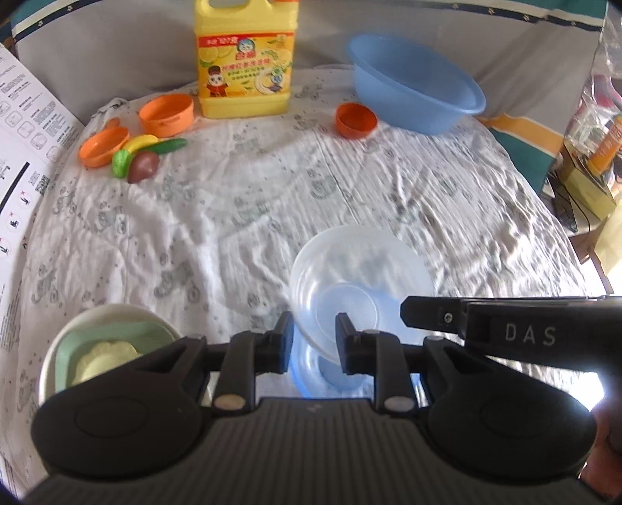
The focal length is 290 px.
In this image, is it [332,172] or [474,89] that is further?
[474,89]

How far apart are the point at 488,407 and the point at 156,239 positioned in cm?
31.7

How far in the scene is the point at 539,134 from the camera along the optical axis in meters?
0.46

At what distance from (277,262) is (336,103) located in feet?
1.11

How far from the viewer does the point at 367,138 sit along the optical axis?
427 mm

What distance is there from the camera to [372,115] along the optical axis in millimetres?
410

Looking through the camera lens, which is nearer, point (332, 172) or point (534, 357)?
point (534, 357)

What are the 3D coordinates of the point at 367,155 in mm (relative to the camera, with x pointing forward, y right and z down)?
(403, 78, -137)

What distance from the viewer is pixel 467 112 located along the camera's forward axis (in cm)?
37.3

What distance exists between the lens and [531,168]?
1.618 ft

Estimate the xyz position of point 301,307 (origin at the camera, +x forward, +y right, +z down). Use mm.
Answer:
(150, -7, 30)

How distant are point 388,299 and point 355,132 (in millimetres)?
301

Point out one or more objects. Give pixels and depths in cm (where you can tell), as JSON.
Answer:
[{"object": "small orange bowl", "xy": [356, 120], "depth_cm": 42.2}, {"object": "white bowl", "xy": [50, 356]}, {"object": "yellow detergent jug", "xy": [244, 66], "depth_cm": 35.4}, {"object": "patterned cloth", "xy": [272, 202], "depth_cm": 33.1}, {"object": "blue basin", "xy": [416, 86]}, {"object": "clear plastic bowl", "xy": [360, 272]}]

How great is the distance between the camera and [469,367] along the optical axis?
76mm

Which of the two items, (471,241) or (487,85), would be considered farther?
(487,85)

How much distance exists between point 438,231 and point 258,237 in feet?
0.71

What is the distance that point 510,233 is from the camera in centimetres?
34.3

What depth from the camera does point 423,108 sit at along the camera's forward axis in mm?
387
